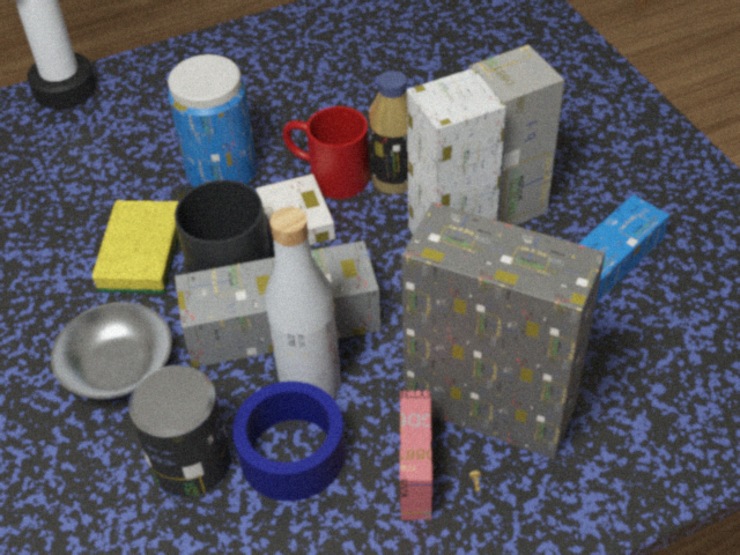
The sponge @ column 138, row 249 — depth?
=> ~44.7 inches.
How far does the camera sit from the box @ column 415, row 454?
=> ~35.7 inches.
From where this photo was taken, how far away is the surface at column 429, row 100?
=> ~40.1 inches.
distance from camera to the mug @ column 221, row 221?
=> ~44.9 inches.
Please report the distance between the lens and the bottle @ column 390, row 134.
=> ~45.2 inches.
